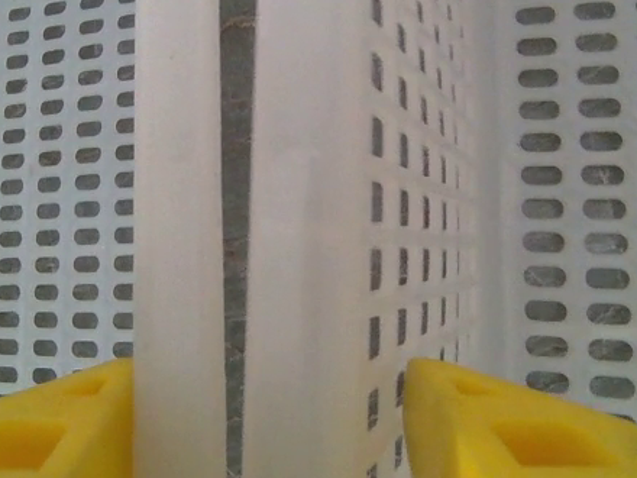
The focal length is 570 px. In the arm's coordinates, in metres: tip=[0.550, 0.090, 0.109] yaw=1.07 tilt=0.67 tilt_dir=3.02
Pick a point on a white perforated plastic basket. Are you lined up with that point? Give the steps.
White perforated plastic basket: pixel (494, 175)
Where the gripper would land if lowered straight down: (281, 385)
Error right in the picture ≈ 0.041 m
Error up in the picture ≈ 0.044 m
Picture right, in the arm's axes = (cos(yaw), sin(yaw)) = (cos(1.07), sin(1.07)) = (0.480, 0.877)
Picture up, in the arm's axes = (-sin(yaw), cos(yaw)) = (-0.877, 0.480)
Move = error right × picture right + error up × picture up = 0.041 × (0.480, 0.877) + 0.044 × (-0.877, 0.480) = (-0.019, 0.057) m
Goal = tip + move = (0.550, 0.090) + (-0.019, 0.057) = (0.531, 0.147) m
Distance to move = √((-0.019)² + 0.057²) = 0.060 m
Lined up (within 0.02 m)? 0.060 ≥ 0.02, so no
